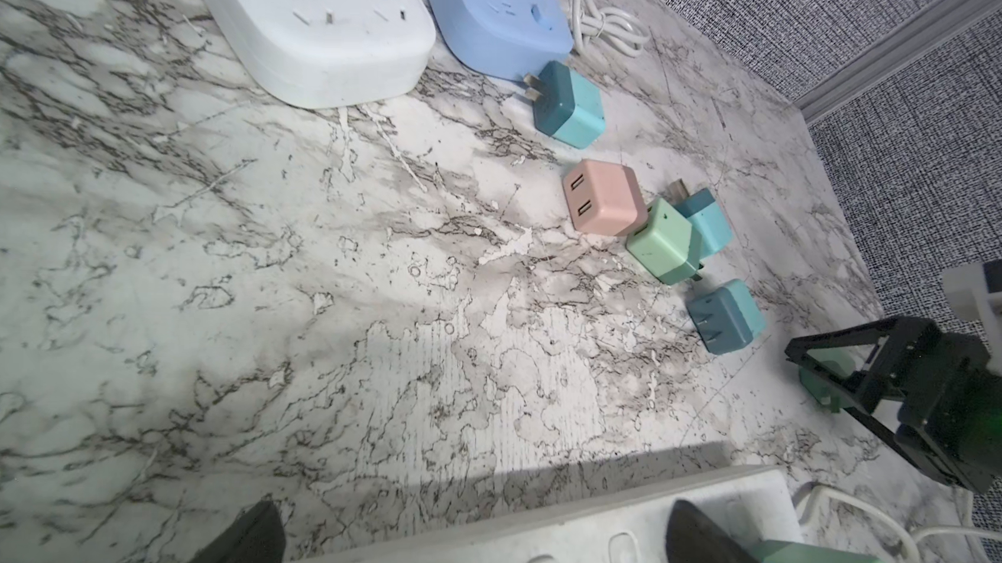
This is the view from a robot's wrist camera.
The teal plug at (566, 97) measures 4.9 cm across.
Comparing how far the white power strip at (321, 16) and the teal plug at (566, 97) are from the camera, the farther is the teal plug.
